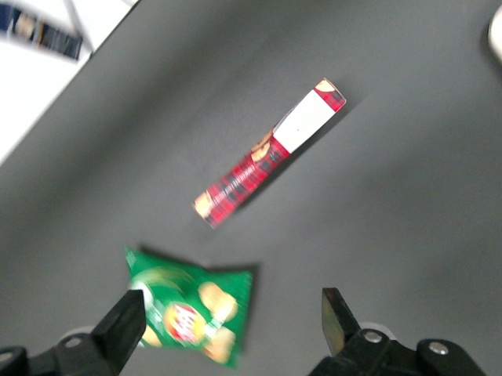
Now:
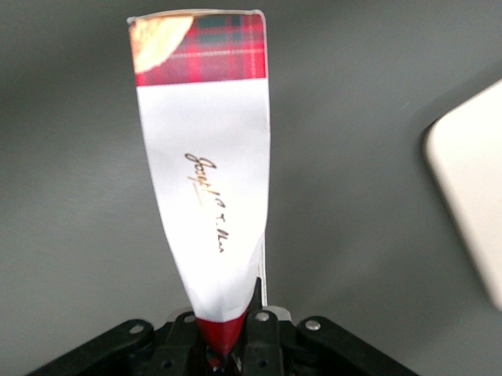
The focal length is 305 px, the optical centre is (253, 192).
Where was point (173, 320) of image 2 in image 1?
on the gripper
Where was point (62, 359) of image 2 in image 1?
on the gripper
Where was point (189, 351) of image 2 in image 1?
on the gripper
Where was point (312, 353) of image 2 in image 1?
on the gripper
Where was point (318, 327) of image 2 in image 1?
on the gripper
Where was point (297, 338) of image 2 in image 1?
on the gripper
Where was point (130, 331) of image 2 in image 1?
on the gripper
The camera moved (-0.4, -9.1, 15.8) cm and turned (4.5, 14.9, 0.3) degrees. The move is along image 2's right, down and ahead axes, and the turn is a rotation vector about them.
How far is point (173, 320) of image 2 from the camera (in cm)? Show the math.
Match in image 1: it moves with the camera, so can't triangulate
Depth ≈ 11.7 cm
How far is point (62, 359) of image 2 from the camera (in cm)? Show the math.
Match in image 1: it moves with the camera, so can't triangulate
Depth ≈ 9.4 cm
